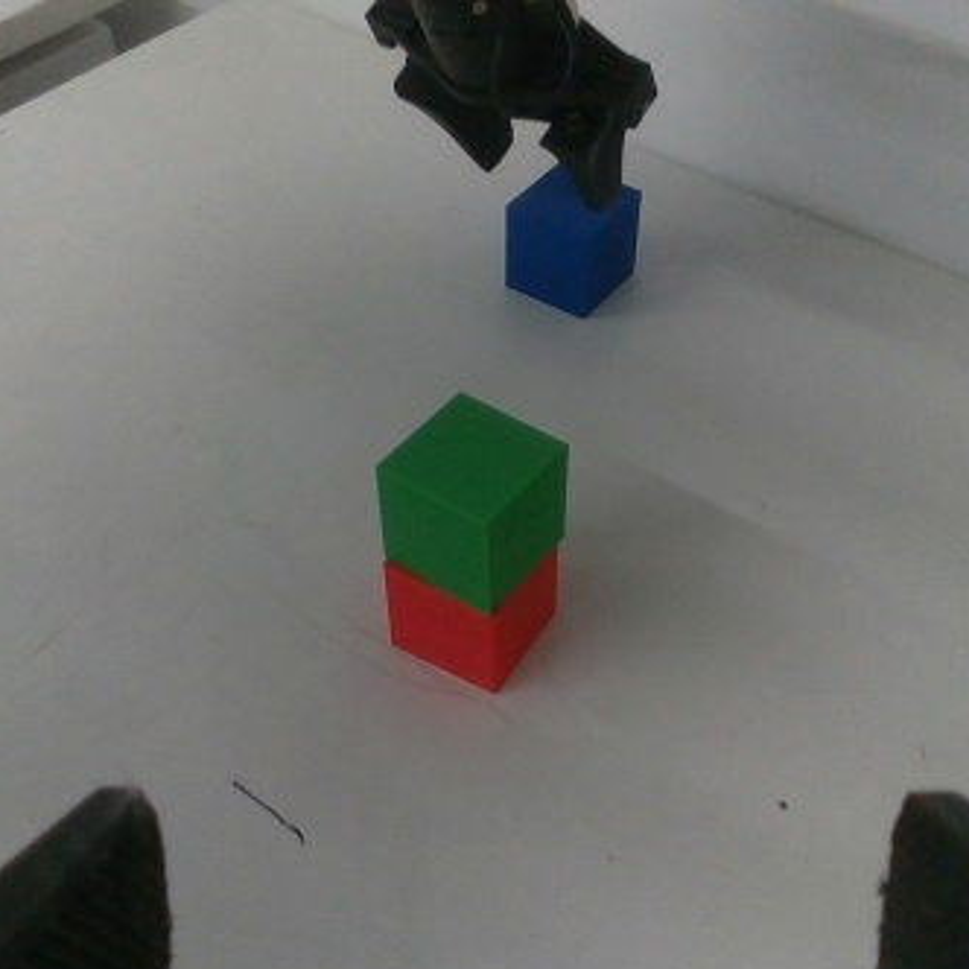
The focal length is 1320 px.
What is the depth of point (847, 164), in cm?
71.7
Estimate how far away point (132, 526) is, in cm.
58.1
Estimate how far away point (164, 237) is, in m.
0.73
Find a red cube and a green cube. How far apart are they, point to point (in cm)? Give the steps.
Red cube: pixel (468, 620), depth ≈ 49.2 cm
Green cube: pixel (468, 494), depth ≈ 45.6 cm
Difference across the image ≈ 4.6 cm
Depth difference = 49.2 − 45.6 = 3.6 cm
Straight-line distance = √(difference across the image² + depth difference²) = √(4.6² + 3.6²) = 5.8 cm
